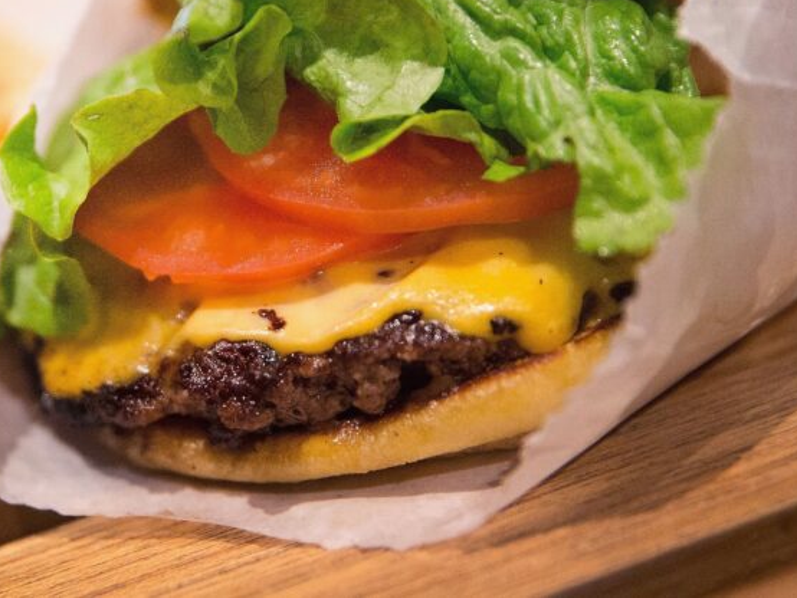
<question>At what distance from the camera does the melted cheese slice at (x=348, y=304) appear (inches)? Roughly is fine.</question>
<answer>Depth: 13 inches.</answer>
<question>Is the beef patty at (x=294, y=380) in excess of 5.2 inches from the lens? Write 1 for yes and 0 for no.</question>
<answer>1</answer>
<question>Need depth of the tomato slice at (x=377, y=178) from the camera. (in inches) Roughly is fine.</question>
<answer>I'd say 13 inches.</answer>
<question>Does the green lettuce at (x=381, y=94) sit beyond the 8 inches mark from the camera? Write 1 for yes and 0 for no.</question>
<answer>1</answer>
